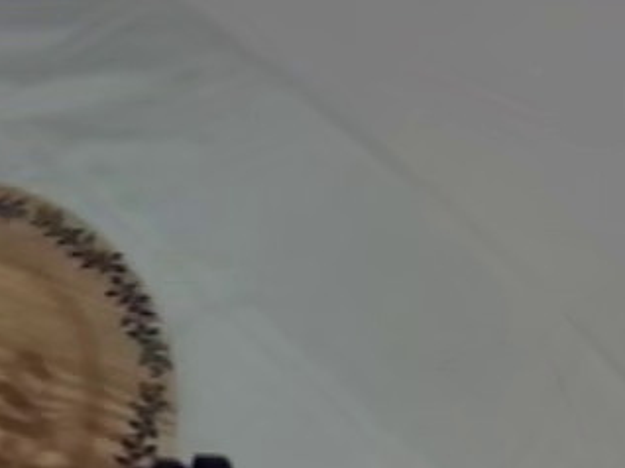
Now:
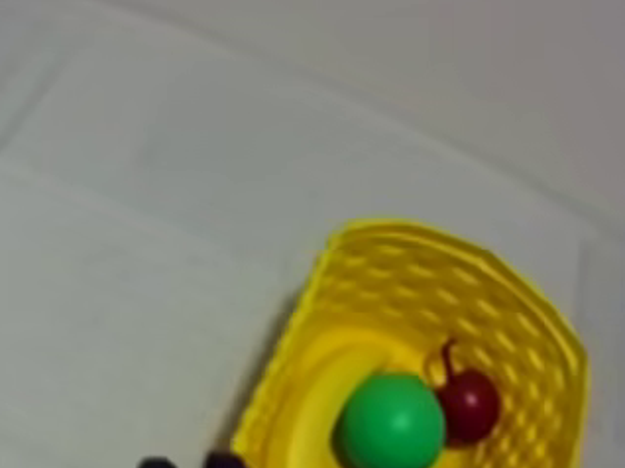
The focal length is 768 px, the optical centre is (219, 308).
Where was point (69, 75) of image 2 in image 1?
[338, 239]
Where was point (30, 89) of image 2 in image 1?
[297, 243]
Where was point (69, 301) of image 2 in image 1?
out of view
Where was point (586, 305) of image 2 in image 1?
out of view
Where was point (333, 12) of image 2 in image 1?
[603, 259]
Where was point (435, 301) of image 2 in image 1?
out of view
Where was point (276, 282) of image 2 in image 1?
out of view
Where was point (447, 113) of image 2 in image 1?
out of view
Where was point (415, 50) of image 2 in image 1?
out of view
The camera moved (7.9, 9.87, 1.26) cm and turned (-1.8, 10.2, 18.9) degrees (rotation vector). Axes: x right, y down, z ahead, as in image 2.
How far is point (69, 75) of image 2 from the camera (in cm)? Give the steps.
Match in image 1: (338, 239)
Lens distortion: too large to triangulate
Depth ≈ 55.6 cm
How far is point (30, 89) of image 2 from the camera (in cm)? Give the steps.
Match in image 1: (297, 243)
Lens distortion: too large to triangulate
Depth ≈ 54.2 cm
